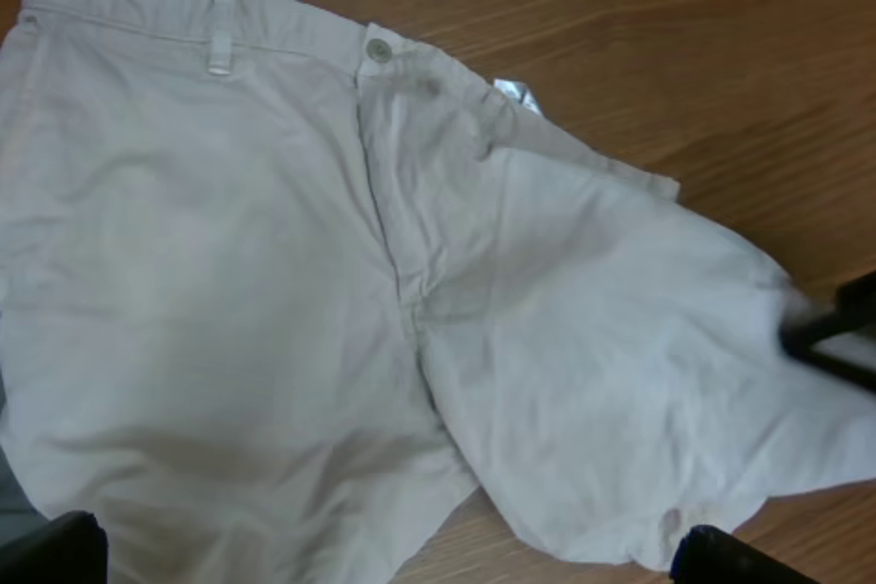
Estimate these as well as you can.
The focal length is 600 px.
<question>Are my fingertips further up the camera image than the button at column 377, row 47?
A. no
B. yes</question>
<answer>A</answer>
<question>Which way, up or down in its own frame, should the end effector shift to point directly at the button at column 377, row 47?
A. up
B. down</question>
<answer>A</answer>
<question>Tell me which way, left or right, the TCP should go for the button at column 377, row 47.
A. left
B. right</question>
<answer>A</answer>
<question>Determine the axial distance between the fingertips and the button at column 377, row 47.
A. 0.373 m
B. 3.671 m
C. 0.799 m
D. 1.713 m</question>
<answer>A</answer>
